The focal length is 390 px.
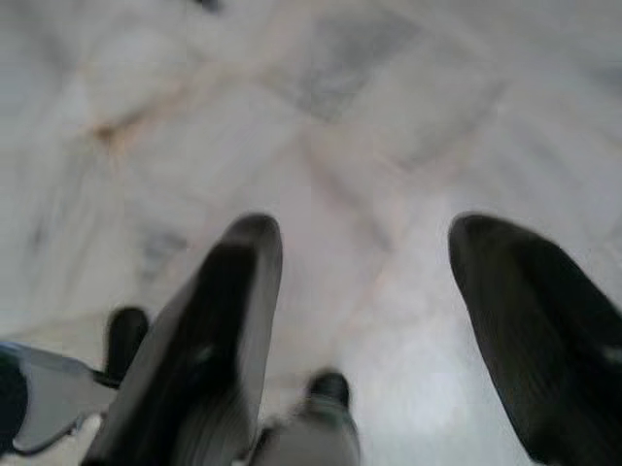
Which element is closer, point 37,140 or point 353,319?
point 353,319

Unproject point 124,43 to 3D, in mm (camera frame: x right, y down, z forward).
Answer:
(-390, -382, 819)

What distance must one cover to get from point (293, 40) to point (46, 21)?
53.1cm

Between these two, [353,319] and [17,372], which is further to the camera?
[353,319]

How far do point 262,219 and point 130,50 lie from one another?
0.89m

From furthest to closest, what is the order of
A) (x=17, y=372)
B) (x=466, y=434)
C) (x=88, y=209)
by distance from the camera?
(x=88, y=209)
(x=466, y=434)
(x=17, y=372)

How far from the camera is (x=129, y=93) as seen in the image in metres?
0.80

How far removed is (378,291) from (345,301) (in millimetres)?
55

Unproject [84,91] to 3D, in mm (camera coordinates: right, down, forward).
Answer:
(-468, -276, 806)

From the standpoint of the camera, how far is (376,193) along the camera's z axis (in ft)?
2.18

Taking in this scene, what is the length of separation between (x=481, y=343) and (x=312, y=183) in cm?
59.8

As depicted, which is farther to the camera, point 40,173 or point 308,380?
point 40,173

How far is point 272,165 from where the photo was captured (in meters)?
0.70

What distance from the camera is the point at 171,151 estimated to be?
2.445 feet

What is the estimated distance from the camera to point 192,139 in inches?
29.63

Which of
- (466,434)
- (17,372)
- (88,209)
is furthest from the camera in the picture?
(88,209)

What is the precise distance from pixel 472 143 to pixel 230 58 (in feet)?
1.64

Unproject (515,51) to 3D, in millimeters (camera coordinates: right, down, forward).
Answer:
(422, -362, 816)

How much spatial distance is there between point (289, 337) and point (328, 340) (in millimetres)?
62

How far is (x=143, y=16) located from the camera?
0.82m

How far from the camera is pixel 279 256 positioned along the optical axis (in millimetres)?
97

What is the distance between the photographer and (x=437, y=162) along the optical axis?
0.68 meters

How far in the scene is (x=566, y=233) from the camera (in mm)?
651
